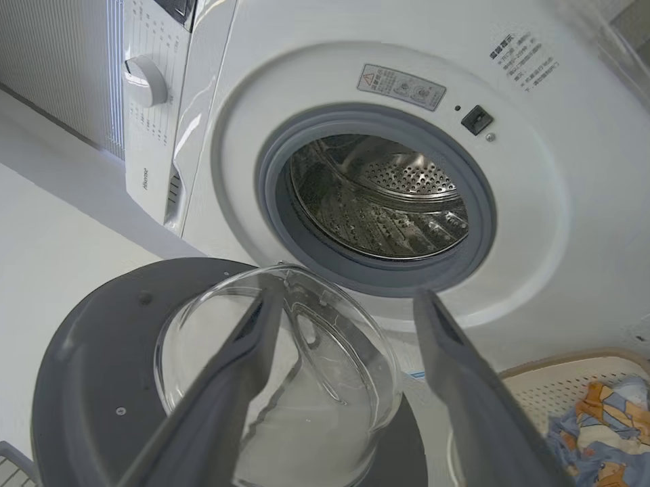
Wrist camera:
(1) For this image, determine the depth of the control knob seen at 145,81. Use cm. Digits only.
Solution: 40.0
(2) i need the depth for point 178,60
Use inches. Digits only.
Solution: 14.9
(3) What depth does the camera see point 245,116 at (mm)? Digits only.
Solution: 404
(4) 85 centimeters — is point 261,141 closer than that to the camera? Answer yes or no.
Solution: Yes.
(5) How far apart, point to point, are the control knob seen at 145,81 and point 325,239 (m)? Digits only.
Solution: 0.336
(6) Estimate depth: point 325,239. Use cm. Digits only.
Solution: 57.8
